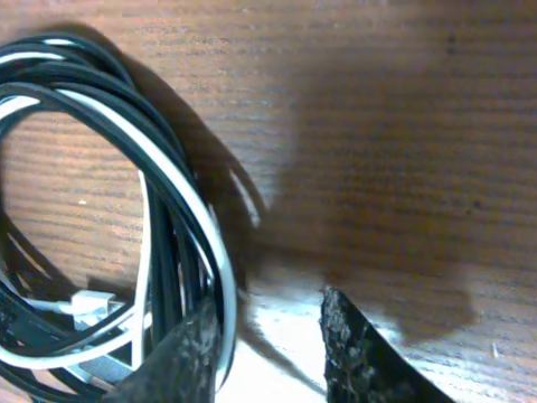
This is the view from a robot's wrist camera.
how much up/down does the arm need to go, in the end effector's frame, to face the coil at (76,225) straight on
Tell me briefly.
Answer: Estimate: 0.5 inches up.
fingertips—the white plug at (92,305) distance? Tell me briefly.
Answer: I estimate 2.6 inches.
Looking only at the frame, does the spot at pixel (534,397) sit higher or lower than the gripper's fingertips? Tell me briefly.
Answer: The spot at pixel (534,397) is lower in the frame.
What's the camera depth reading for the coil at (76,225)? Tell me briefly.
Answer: The depth is 4.9 inches.
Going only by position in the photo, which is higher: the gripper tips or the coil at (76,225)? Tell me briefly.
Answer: The coil at (76,225) is higher in the photo.
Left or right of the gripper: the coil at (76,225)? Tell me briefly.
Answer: Looks like left.
